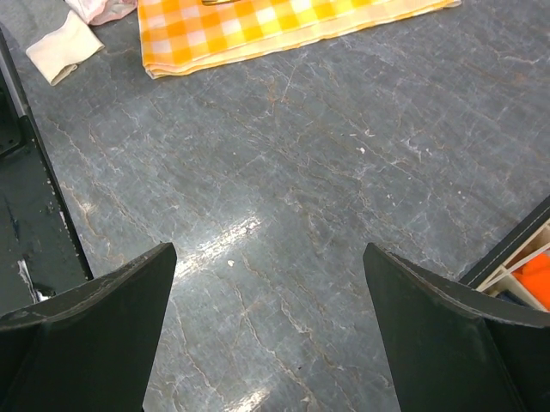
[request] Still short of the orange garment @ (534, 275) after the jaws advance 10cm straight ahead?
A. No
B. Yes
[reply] A. No
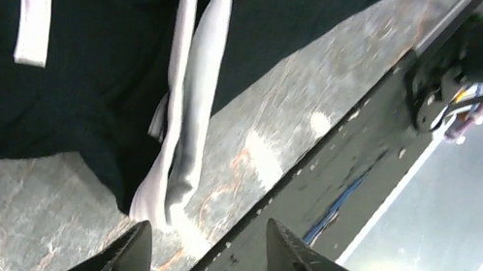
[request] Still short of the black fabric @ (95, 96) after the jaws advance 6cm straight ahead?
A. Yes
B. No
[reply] B. No
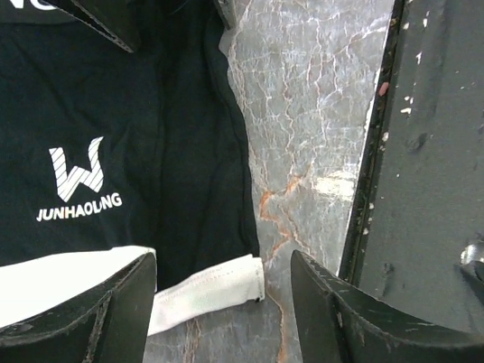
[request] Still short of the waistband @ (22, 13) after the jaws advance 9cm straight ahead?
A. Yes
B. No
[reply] A. Yes
